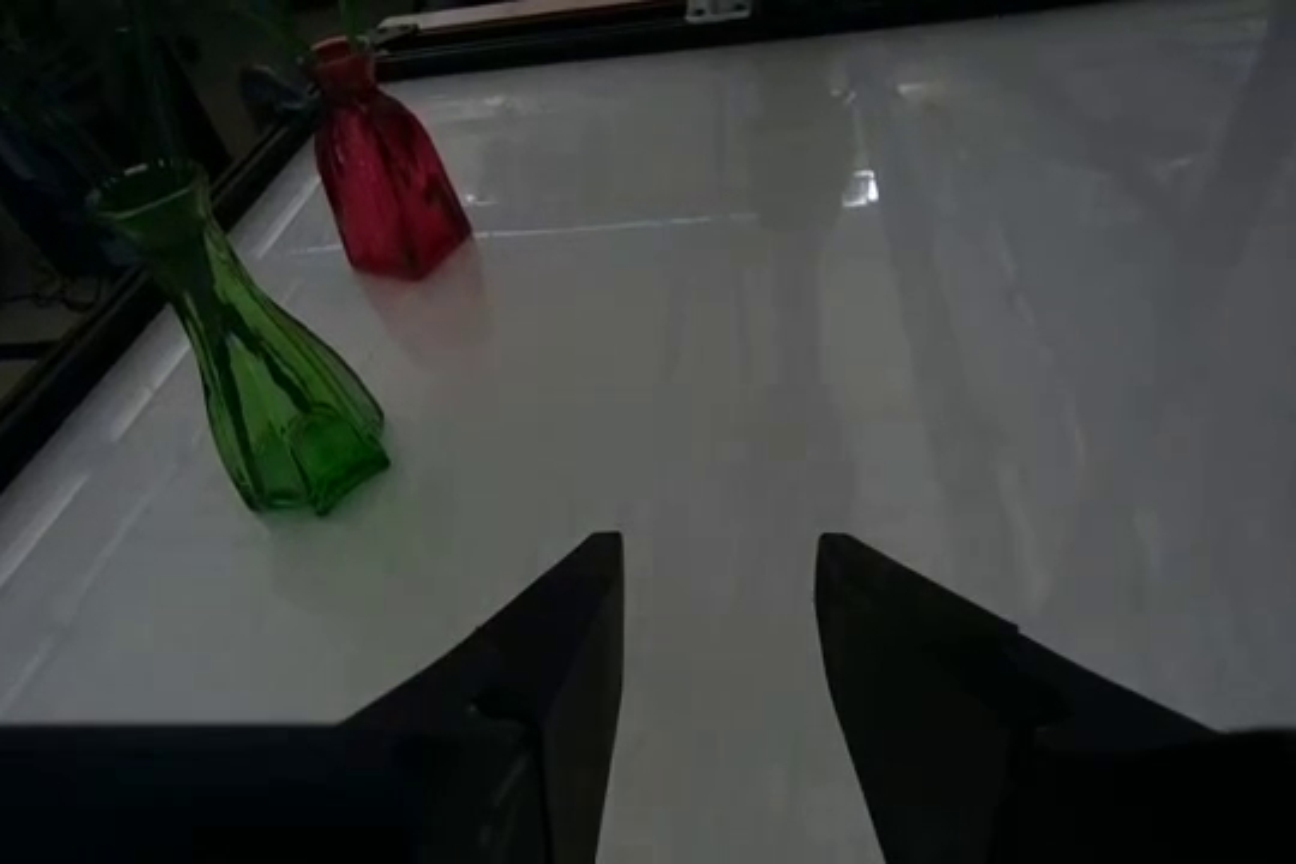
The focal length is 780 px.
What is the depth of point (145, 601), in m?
0.287
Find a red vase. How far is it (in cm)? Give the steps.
Position in the image: (399, 214)
Endpoints: (323, 182), (428, 135)
Size in the image = √((428 - 323)² + (182 - 135)²) = 115 px
Real size ≈ 5.7 cm
Depth = focal length × real size / size in the image = 780 × 5.7 / 115 = 38.7 cm
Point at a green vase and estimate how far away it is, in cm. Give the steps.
Position in the image: (294, 409)
Endpoints: (141, 169), (339, 500)
Size in the image = √((339 - 141)² + (500 - 169)²) = 386 px
Real size ≈ 13.1 cm
Depth = focal length × real size / size in the image = 780 × 13.1 / 386 = 26.5 cm
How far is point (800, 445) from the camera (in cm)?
30.0
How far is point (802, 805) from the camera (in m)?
0.209
